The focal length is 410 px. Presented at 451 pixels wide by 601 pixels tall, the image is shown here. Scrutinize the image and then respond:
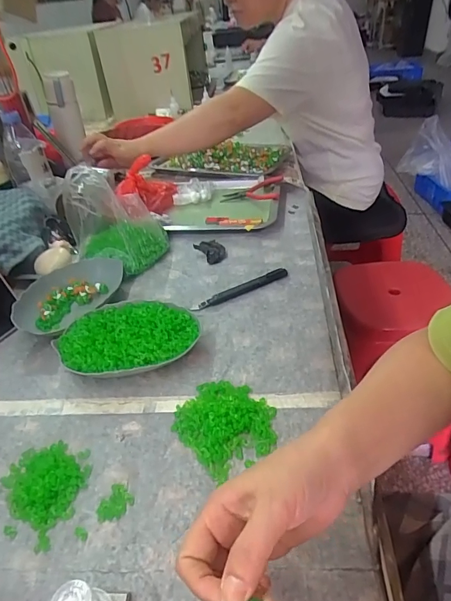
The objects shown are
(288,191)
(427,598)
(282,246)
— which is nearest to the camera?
(427,598)

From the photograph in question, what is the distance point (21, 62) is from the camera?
4.209ft

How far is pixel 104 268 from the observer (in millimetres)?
615

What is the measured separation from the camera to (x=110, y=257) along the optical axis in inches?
24.98

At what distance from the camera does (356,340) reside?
2.987ft

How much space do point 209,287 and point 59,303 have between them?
21.2 centimetres

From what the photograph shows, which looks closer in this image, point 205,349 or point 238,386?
point 238,386

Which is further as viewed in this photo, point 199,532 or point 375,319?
point 375,319

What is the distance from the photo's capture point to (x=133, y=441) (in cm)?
40.8

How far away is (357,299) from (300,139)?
440mm

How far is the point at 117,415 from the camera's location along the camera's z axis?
43.6cm

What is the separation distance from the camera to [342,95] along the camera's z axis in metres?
1.014

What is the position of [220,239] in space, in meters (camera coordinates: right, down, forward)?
(-0.009, -0.102, 0.690)

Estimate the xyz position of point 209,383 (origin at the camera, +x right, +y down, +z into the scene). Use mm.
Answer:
(-18, 91, 457)

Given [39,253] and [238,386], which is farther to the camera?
[39,253]

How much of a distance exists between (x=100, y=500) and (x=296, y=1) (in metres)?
1.005

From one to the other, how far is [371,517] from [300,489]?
0.444ft

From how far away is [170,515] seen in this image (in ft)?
1.141

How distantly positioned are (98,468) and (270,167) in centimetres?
70.3

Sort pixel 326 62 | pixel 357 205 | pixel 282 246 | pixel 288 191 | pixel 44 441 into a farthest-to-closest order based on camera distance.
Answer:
1. pixel 357 205
2. pixel 326 62
3. pixel 288 191
4. pixel 282 246
5. pixel 44 441

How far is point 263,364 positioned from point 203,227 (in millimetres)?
329

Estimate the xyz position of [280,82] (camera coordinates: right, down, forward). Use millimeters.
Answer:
(116, -457, 869)

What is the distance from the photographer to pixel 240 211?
0.792 m
